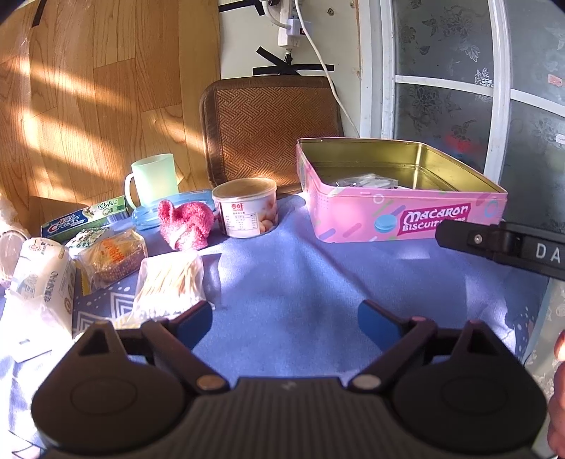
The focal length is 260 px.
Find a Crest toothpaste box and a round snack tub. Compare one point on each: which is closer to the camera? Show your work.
Crest toothpaste box: at (85, 217), depth ≈ 38.9 cm
Round snack tub: at (245, 208), depth ≈ 31.3 cm
Depths: 31.3 < 38.9
Closer: round snack tub
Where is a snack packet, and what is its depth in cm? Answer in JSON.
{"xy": [113, 254], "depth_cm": 25.4}
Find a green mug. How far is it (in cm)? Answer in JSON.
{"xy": [154, 178], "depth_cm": 40.0}
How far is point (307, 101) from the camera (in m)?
0.57
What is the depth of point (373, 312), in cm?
12.1
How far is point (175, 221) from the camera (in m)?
0.29
